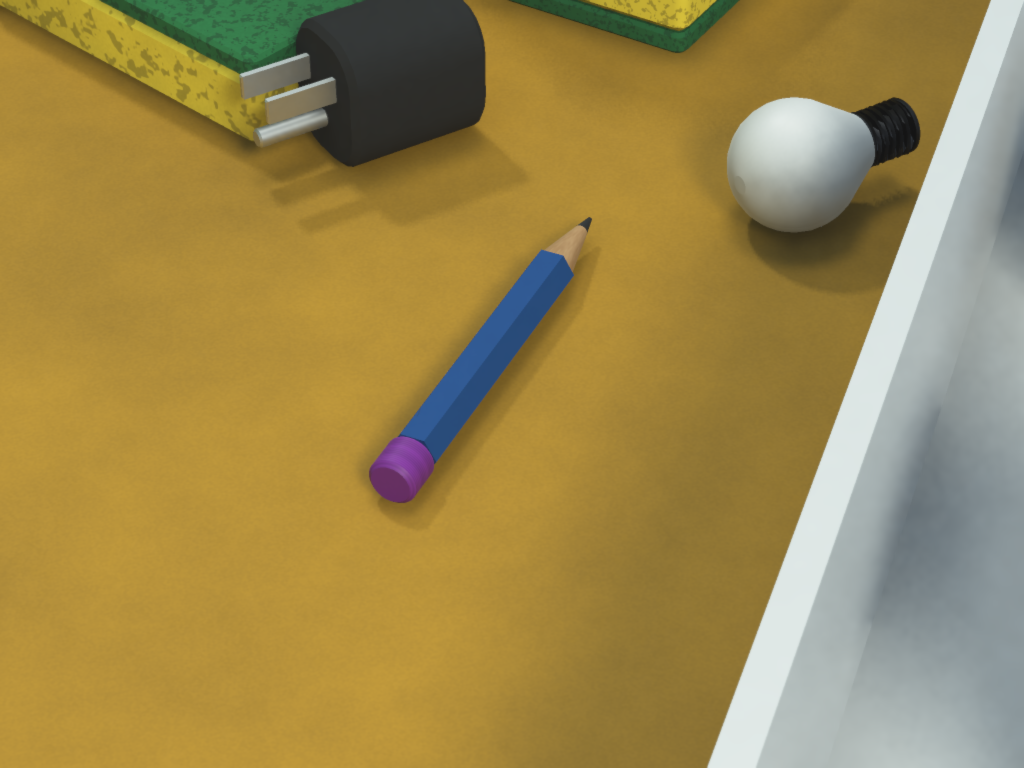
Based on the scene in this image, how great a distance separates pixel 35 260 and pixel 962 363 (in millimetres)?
211

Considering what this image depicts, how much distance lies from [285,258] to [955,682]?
0.633ft

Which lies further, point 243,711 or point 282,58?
point 282,58

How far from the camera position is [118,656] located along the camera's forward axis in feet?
1.563

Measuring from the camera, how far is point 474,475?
517mm

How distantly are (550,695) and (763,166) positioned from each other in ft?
0.500

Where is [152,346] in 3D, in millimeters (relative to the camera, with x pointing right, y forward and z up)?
(-79, 550, 8)

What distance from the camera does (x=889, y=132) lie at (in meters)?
0.581

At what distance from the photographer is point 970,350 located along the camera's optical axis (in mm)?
544

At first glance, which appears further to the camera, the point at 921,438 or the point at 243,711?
the point at 921,438

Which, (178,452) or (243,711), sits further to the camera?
(178,452)

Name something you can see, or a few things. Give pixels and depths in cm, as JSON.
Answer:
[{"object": "pencil", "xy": [475, 371], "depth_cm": 52.7}, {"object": "plug", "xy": [376, 78], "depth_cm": 58.4}]

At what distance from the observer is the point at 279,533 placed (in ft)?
1.650

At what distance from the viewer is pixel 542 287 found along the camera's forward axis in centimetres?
55.1

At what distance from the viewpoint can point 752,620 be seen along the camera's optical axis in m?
0.484

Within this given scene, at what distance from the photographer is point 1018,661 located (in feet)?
1.545

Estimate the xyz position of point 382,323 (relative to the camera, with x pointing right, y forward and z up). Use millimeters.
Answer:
(-29, 556, 13)

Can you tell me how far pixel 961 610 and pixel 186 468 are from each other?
16.1 centimetres
